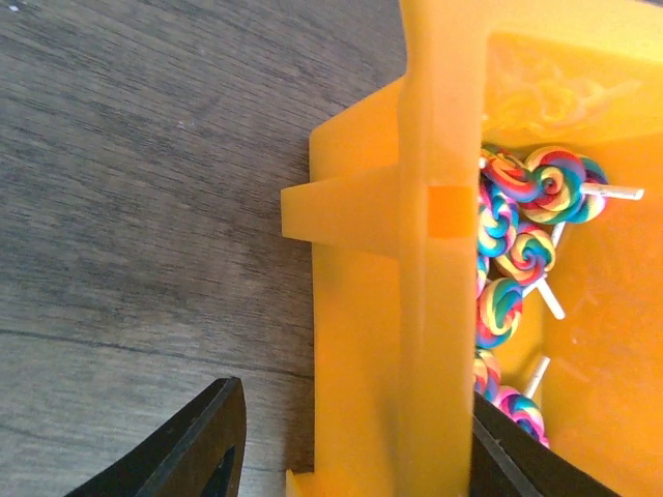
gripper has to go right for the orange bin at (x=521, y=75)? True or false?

True.

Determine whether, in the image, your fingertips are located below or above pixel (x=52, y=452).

Above.

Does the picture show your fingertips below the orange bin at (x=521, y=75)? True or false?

True.

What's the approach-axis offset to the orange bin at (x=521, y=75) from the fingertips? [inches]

0.8 in.

